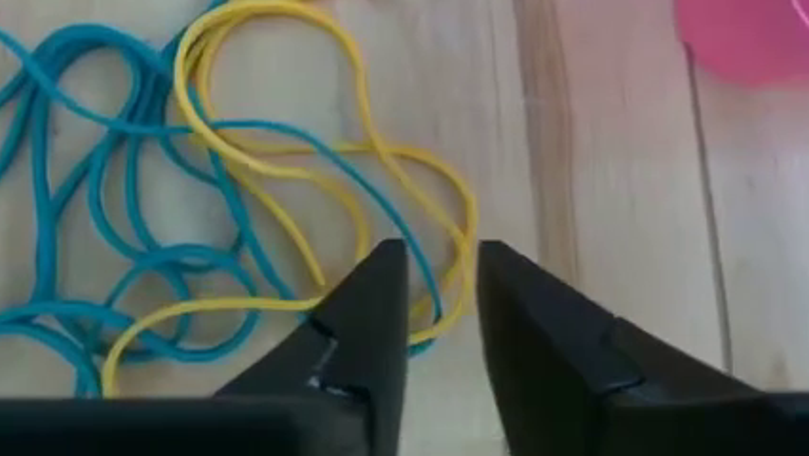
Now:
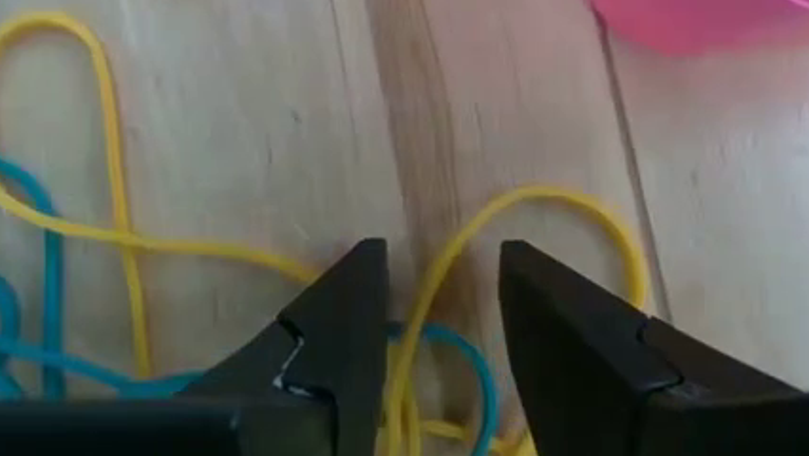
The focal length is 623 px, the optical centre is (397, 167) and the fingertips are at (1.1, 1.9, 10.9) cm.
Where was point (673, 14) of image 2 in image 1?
[750, 55]
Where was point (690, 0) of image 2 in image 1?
[765, 47]
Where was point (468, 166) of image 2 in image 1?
[581, 156]
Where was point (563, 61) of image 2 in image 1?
[658, 83]
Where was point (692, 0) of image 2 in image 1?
[767, 47]
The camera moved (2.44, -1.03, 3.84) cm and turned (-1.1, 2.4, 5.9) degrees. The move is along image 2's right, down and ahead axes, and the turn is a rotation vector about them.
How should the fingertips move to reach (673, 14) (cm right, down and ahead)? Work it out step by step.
Match in image 1: (750, 55)
Lens distortion: small, but there's too little parallax to triangulate reliably
Estimated depth ≈ 9.9 cm
Right of the camera = (x - centre x) · depth / focal length = (673 - 397) · 9.9 / 623 = 4.4 cm
Down from the camera = (y - centre y) · depth / focal length = (14 - 167) · 9.9 / 623 = -2.4 cm
From the fingertips = (right, down, depth) - fingertips = (4.4, -2.4, 9.9) - (1.1, 1.9, 10.9) = (3.3, -4.3, -1.0) cm
Between the fingers? no
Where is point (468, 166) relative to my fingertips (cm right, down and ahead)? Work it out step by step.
Match in image 1: (581, 156)
Lens distortion: small
Corrected for the turn = (581, 156) rotated by (1.1, -2.4, -5.9) degrees = (550, 127)
Disparity in x = 550 - 468 = 82 px
Pixels from centre = 550 - 397 = 153 px
Depth = (focal length · move right - pixels from centre · move ahead) / disparity = (623 · 2.44 - 153 · 3.84) / 82 = (1520.12 - 587.52) / 82 = 932.6 / 82 = 11.4 cm
Right of the camera = (x - centre x) · depth / focal length = (468 - 397) · 11.4 / 623 = 1.3 cm
Down from the camera = (y - centre y) · depth / focal length = (166 - 167) · 11.4 / 623 = 0.0 cm
From the fingertips = (right, down, depth) - fingertips = (1.3, 0.0, 11.4) - (1.1, 1.9, 10.9) = (0.2, -1.9, 0.5) cm
Between the fingers? maybe
